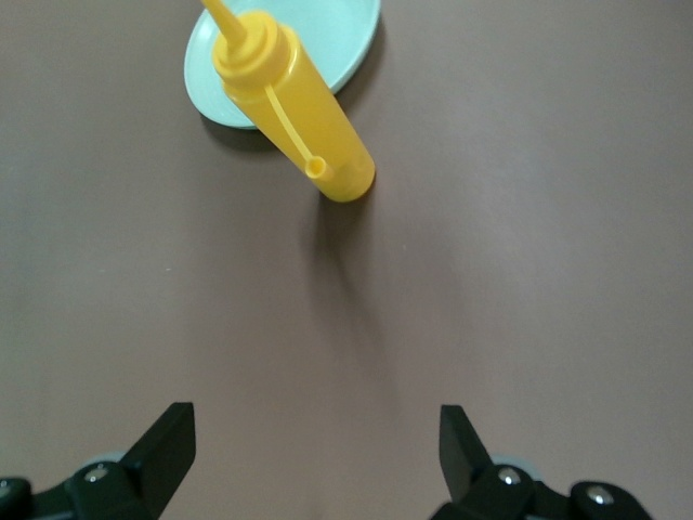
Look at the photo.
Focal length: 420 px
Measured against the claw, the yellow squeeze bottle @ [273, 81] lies left.
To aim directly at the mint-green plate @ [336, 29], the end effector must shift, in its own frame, up.
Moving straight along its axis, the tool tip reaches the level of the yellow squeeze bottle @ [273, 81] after 6 cm.
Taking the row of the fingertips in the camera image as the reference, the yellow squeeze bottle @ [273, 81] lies above it.
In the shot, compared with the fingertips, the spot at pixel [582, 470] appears lower.
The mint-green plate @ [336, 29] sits 34 cm from the gripper's fingertips.
